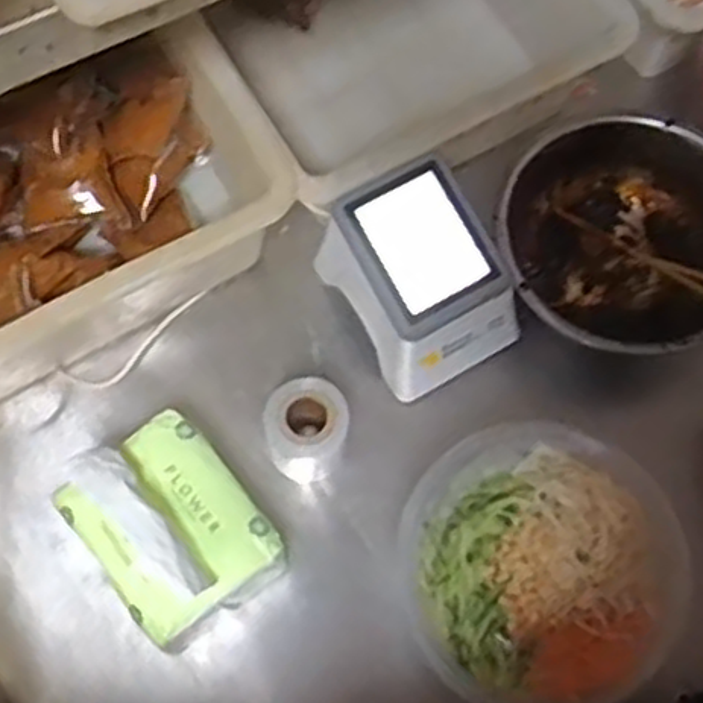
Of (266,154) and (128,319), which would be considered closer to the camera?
(266,154)

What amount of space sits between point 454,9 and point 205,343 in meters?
0.351

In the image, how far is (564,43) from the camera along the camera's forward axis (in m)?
0.741

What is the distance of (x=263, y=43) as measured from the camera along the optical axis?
0.782 meters

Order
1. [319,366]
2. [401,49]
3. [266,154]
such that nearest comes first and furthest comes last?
1. [266,154]
2. [319,366]
3. [401,49]

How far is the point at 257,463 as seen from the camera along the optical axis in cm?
67.2

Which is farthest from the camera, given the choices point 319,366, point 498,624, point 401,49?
point 401,49

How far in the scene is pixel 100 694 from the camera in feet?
2.065

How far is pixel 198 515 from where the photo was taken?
592mm

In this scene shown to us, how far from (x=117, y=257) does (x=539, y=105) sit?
32.3 centimetres

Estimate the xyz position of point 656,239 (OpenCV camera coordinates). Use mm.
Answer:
(237, -87, 738)

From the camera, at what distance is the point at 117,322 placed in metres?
0.688

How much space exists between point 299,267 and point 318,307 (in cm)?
3.4

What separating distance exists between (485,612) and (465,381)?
18.3cm

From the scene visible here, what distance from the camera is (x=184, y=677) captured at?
631mm

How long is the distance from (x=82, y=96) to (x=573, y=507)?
429 mm

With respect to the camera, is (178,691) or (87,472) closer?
(87,472)

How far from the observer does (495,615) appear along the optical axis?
55.9 centimetres

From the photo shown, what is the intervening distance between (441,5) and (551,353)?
1.019 feet

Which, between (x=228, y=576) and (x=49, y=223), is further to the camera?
(x=49, y=223)

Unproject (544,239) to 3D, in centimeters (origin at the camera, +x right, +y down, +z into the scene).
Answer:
(14.6, -8.5, 72.6)

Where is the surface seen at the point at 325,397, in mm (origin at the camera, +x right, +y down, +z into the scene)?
(-16, 28, 616)

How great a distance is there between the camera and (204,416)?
68.1cm
